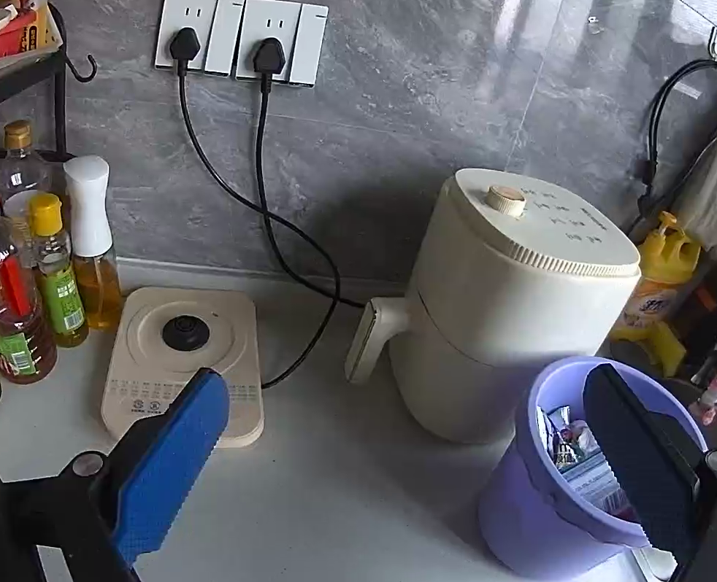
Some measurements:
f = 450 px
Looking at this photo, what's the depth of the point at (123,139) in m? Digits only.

0.445

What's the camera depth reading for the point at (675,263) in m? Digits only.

0.598

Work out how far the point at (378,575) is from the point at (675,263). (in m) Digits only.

0.631

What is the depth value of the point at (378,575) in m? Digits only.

0.350

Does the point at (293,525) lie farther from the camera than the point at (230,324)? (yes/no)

No

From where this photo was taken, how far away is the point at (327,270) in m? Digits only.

0.600

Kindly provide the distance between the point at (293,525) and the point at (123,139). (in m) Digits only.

0.444

